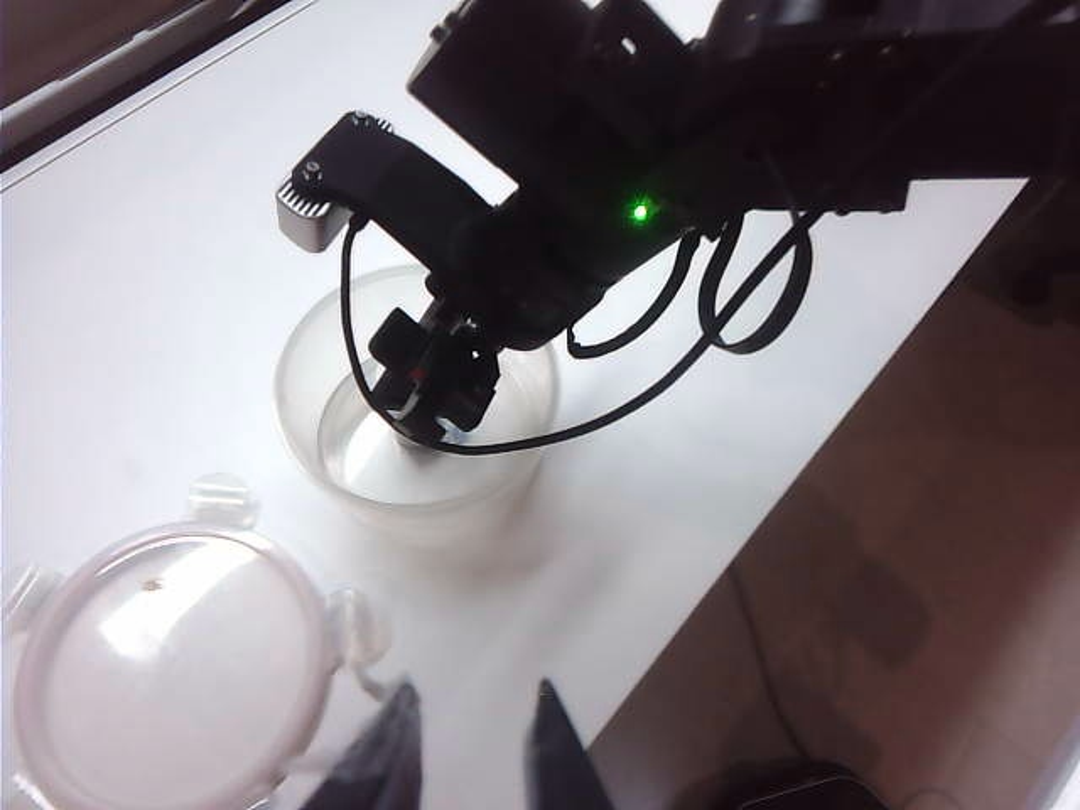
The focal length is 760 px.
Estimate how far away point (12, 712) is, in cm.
39.4
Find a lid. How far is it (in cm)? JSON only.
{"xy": [156, 667], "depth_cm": 41.3}
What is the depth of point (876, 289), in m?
0.563
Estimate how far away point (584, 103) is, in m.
0.244
